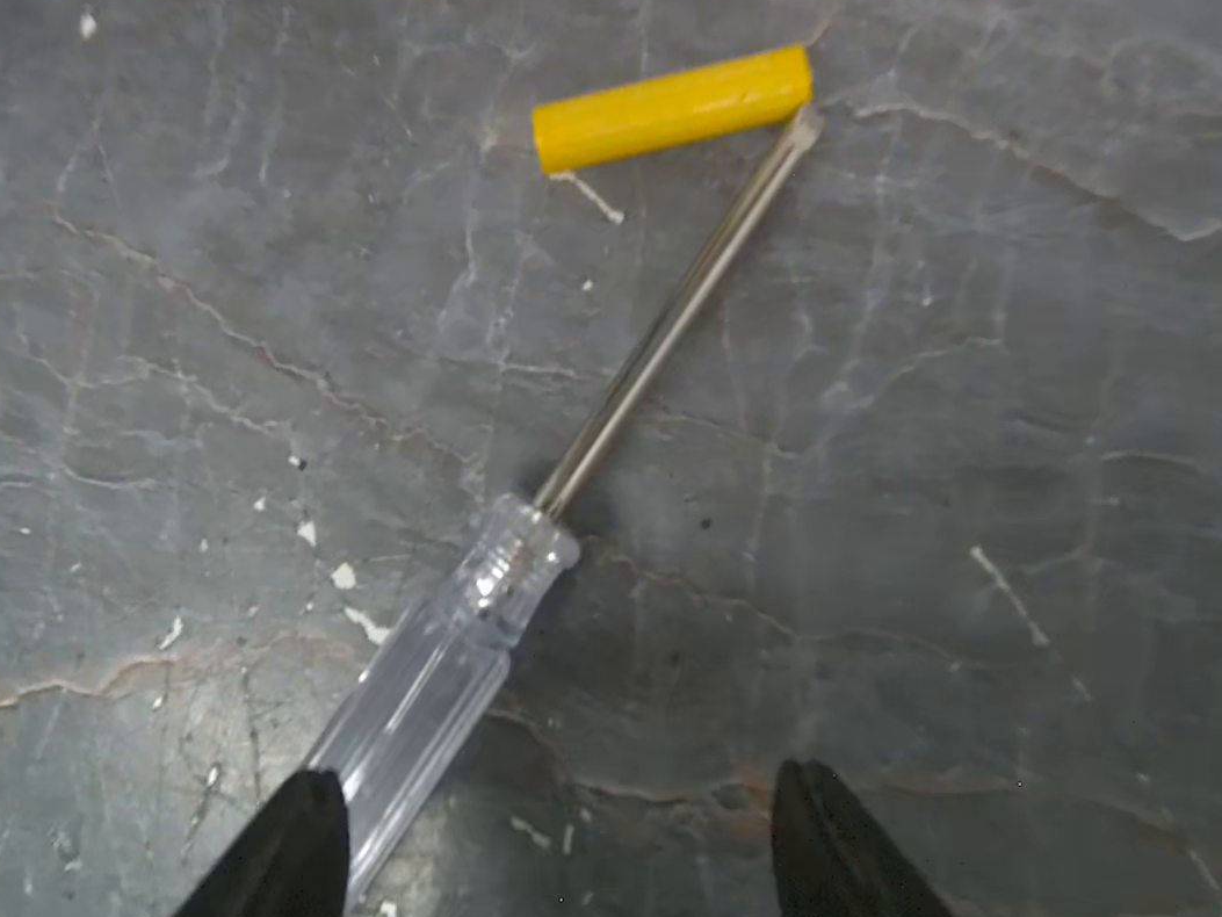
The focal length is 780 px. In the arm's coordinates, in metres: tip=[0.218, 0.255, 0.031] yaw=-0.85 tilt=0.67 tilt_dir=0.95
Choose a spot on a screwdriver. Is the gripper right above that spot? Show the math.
Screwdriver: at (399, 729)
Where the gripper would land: (576, 751)
Offset right in the picture ≈ -0.026 m
Offset up in the picture ≈ 0.003 m
Picture right, in the arm's axes = (cos(yaw), sin(yaw)) = (cos(-0.85), sin(-0.85)) = (0.660, -0.751)
Picture up, in the arm's axes = (-sin(yaw), cos(yaw)) = (0.751, 0.660)
Move = offset right × picture right + offset up × picture up = -0.026 × (0.660, -0.751) + 0.003 × (0.751, 0.660) = (-0.015, 0.022) m
Target = tip + move = (0.218, 0.255) + (-0.015, 0.022) = (0.203, 0.277) m
Length of the move = √((-0.015)² + 0.022²) = 0.027 m
Lined up (within 0.02 m)? 0.027 ≥ 0.02, so no
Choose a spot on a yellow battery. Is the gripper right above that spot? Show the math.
Yellow battery: at (655, 115)
Where the gripper would land: (576, 751)
Offset right in the picture ≈ 0.015 m
Offset up in the picture ≈ 0.090 m
Picture right, in the arm's axes = (cos(yaw), sin(yaw)) = (cos(-0.85), sin(-0.85)) = (0.660, -0.751)
Picture up, in the arm's axes = (-sin(yaw), cos(yaw)) = (0.751, 0.660)
Move = offset right × picture right + offset up × picture up = 0.015 × (0.660, -0.751) + 0.090 × (0.751, 0.660) = (0.077, 0.048) m
Target = tip + move = (0.218, 0.255) + (0.077, 0.048) = (0.295, 0.303) m
Length of the move = √(0.077² + 0.048²) = 0.091 m
Lined up (within 0.02 m)? 0.091 ≥ 0.02, so no
